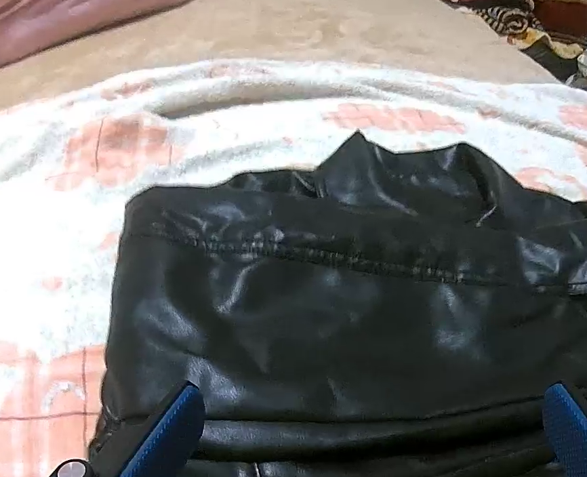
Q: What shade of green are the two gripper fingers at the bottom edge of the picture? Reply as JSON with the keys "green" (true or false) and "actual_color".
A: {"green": false, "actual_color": "blue"}
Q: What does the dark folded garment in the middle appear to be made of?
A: It appears to be made of leather or a shiny imitation leather.
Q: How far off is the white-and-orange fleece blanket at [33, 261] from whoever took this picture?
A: 10.8 in
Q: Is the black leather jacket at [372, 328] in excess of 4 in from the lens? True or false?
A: true
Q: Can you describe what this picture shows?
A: A shiny black garment lies folded on a white blanket with a pinkish-orange pattern, with the blue fingers of a gripper reaching in from the bottom corners.
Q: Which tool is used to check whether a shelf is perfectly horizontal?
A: A spirit level
